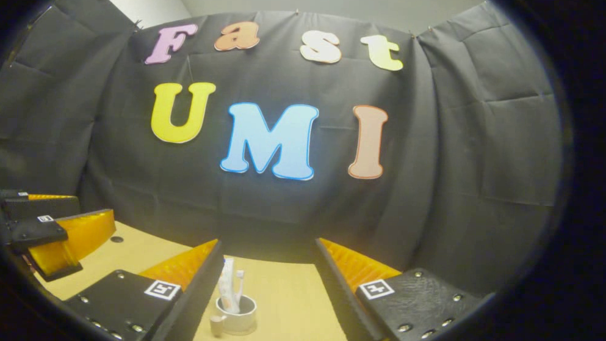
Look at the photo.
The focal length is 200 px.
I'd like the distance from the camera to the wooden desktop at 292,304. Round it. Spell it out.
forty-three centimetres
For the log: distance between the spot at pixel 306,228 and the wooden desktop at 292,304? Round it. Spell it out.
thirty-three centimetres
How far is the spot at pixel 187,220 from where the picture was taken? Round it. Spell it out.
sixty-eight centimetres
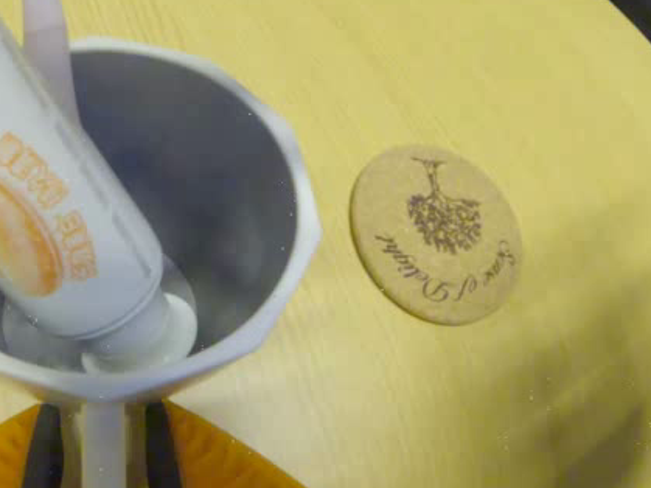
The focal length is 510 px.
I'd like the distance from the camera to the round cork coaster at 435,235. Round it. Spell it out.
twenty-four centimetres
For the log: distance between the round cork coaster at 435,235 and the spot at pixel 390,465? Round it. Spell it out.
twelve centimetres
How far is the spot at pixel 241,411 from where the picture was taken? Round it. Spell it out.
seventeen centimetres
